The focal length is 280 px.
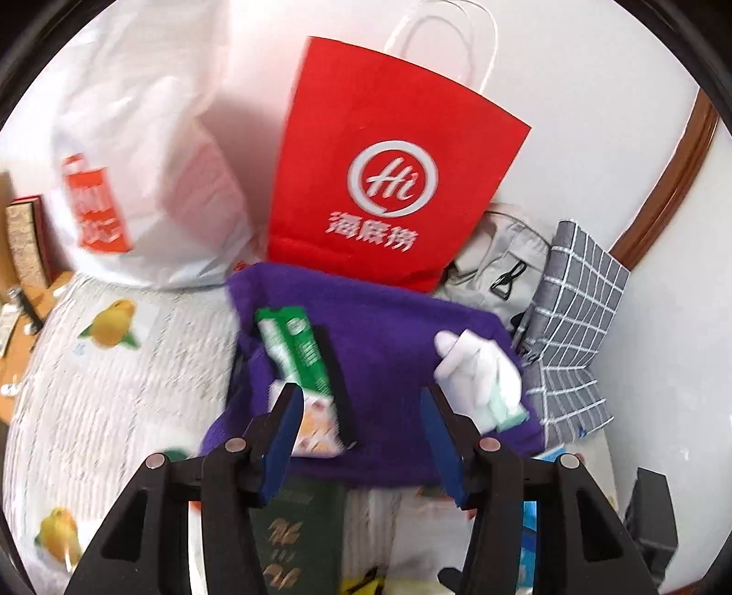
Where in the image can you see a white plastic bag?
[136,159]

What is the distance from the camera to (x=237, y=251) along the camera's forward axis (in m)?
0.297

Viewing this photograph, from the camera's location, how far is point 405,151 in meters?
0.237

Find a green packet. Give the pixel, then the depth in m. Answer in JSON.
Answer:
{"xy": [297, 349], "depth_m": 0.268}

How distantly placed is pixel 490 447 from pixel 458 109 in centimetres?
25.8

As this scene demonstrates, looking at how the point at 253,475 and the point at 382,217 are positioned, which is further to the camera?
the point at 382,217

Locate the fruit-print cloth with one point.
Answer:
(114, 394)

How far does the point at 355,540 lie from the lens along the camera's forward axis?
17.4 cm

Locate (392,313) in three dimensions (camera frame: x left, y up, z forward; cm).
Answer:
(-3.2, -2.0, 34.5)

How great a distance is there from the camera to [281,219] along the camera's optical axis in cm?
29.2

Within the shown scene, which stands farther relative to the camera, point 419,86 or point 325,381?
point 325,381

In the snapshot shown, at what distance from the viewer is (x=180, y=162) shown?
0.164m

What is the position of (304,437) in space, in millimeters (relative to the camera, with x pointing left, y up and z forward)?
(47, -107, 196)

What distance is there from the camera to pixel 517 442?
257 mm

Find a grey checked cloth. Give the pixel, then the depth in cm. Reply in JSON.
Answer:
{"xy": [578, 315], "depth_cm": 33.9}

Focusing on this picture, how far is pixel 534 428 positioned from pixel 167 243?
43.4 cm

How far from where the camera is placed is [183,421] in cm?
19.2

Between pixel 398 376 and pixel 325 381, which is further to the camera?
pixel 398 376

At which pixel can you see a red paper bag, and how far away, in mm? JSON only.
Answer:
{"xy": [390, 172], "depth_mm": 252}

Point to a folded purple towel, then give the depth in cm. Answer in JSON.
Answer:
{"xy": [385, 363], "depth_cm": 30.4}

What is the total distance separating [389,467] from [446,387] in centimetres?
11.8

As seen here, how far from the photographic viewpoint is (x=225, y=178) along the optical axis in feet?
0.769
